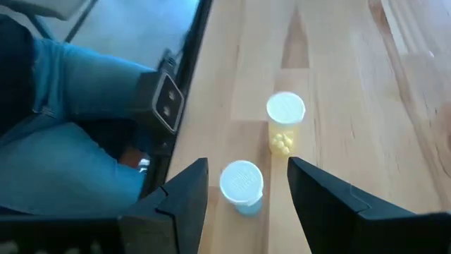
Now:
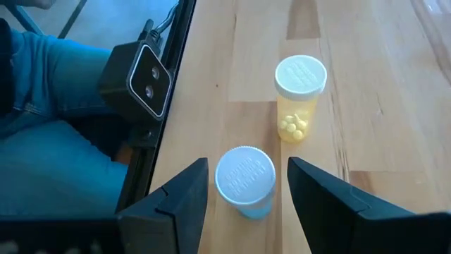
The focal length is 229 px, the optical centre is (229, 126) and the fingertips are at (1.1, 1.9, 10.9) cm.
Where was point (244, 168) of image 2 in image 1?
[241, 176]
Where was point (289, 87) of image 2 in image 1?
[276, 117]
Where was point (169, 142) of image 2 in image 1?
[179, 150]
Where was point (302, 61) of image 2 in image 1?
[287, 98]
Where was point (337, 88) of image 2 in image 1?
[319, 112]
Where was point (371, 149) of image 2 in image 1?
[343, 165]
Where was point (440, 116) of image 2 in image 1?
[398, 140]
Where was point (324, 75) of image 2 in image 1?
[303, 109]
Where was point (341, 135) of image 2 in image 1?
[320, 153]
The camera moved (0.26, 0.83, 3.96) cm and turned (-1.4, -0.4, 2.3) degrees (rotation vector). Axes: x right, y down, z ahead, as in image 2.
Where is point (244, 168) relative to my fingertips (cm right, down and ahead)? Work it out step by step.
In image 1: (241, 176)
Lens distortion: small
Without the rotation = (241, 176) rotated by (1.4, 0.4, -2.3) degrees = (244, 170)
Shift in y = 170 − 168 = 2 px, too small to triangulate
Depth ≈ 9.6 cm
Right of the camera = (x − centre x) × depth ÷ focal length = (244 − 229) × 9.6 ÷ 229 = 0.6 cm
Down from the camera = (y − centre y) × depth ÷ focal length = (168 − 126) × 9.6 ÷ 229 = 1.8 cm
Offset = (right, down, depth) − fingertips = (0.6, 1.8, 9.6) − (1.1, 1.9, 10.9) = (-0.5, -0.1, -1.3) cm
Would the fingertips close on that exact spot? yes
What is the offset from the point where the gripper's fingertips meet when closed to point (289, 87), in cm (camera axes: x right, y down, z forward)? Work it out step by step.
In image 1: (276, 117)
Lens distortion: small
Without the rotation = (276, 117) rotated by (1.4, 0.4, -2.3) degrees = (277, 109)
Shift in y = 109 − 87 = 22 px
Pixels from centre = 109 − 126 = -17 px
Depth = (focal length × move down − pixels from centre × move ahead) ÷ shift = (229 × 0.83 − (-17) × 3.96) ÷ 22 = (190.07 − (-67.32)) ÷ 22 = 257.39 ÷ 22 = 11.7 cm
Right of the camera = (x − centre x) × depth ÷ focal length = (289 − 229) × 11.7 ÷ 229 = 3.1 cm
Down from the camera = (y − centre y) × depth ÷ focal length = (87 − 126) × 11.7 ÷ 229 = -2.0 cm
Offset = (right, down, depth) − fingertips = (3.1, -2.0, 11.7) − (1.1, 1.9, 10.9) = (2.0, -3.9, 0.8) cm
Would the fingertips close on that exact spot? no
